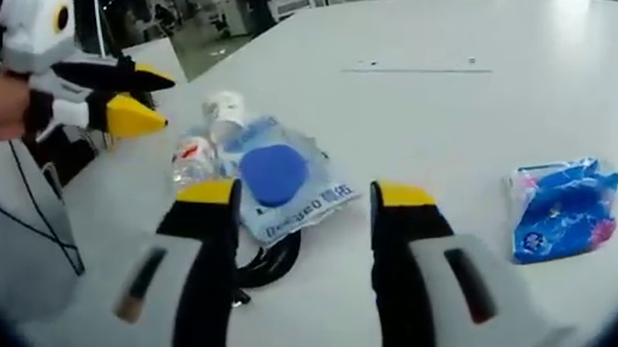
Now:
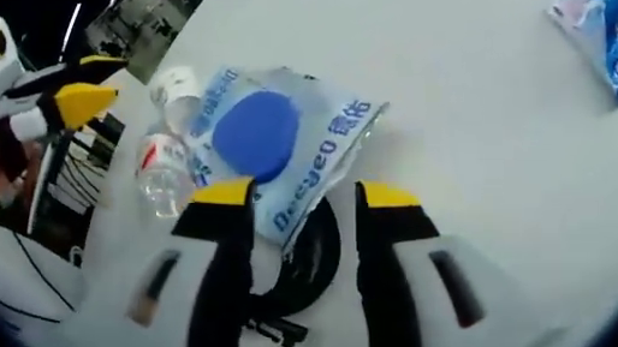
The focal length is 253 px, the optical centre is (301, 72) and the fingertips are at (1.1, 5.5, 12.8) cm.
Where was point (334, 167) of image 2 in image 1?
[314, 216]
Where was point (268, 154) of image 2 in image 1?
[276, 191]
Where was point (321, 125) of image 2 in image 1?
[318, 190]
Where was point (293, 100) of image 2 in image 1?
[308, 164]
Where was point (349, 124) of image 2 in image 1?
[334, 197]
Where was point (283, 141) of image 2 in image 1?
[289, 187]
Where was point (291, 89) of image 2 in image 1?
[309, 156]
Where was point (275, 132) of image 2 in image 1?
[286, 180]
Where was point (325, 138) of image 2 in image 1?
[316, 198]
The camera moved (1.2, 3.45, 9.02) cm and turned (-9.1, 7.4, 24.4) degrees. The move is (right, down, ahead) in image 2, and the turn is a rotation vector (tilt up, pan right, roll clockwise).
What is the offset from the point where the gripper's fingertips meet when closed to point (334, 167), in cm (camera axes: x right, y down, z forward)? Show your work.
In image 1: (314, 216)
Lens distortion: too large to triangulate
Depth by eye ≈ 12.0 cm
Right of the camera ≈ 1.6 cm
Down from the camera ≈ 4.8 cm
From the fingertips = (right, down, depth) − fingertips = (1.6, 4.8, 12.0) − (1.1, 5.5, 12.8) = (0.5, -0.7, -0.8) cm
Between the fingers? yes
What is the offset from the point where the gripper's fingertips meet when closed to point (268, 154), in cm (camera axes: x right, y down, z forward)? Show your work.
In image 1: (276, 191)
Lens distortion: too large to triangulate
Depth by eye ≈ 17.2 cm
Right of the camera ≈ -2.3 cm
Down from the camera ≈ 5.8 cm
From the fingertips = (right, down, depth) − fingertips = (-2.3, 5.8, 17.2) − (1.1, 5.5, 12.8) = (-3.4, 0.3, 4.4) cm
Between the fingers? no
